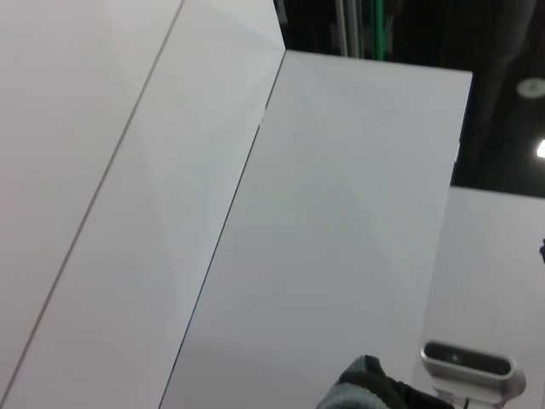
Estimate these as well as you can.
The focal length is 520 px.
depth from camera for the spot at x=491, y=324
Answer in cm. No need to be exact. The depth is 139 centimeters.
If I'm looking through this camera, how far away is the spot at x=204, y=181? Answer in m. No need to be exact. Roughly 0.85 meters from the viewpoint.
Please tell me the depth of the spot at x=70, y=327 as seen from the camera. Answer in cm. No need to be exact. Maybe 60 centimeters.
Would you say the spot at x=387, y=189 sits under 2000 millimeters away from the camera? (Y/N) Y
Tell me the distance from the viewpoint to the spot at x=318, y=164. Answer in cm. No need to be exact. Estimated at 98 centimeters.
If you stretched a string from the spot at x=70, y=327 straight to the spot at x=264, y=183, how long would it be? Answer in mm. The distance is about 471 millimeters.
